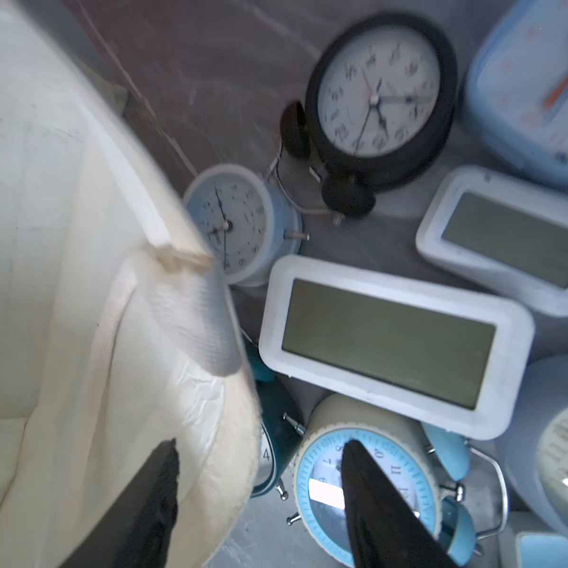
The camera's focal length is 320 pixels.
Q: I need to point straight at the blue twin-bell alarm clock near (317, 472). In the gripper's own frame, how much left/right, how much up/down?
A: right by 3 cm, down by 10 cm
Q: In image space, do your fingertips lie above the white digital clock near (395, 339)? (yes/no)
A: no
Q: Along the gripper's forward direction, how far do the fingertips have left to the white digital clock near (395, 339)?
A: around 8 cm
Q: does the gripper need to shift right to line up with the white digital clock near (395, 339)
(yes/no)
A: yes
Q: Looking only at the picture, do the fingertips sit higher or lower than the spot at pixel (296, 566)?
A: higher
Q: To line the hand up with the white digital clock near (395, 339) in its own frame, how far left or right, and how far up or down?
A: right by 8 cm, down by 2 cm
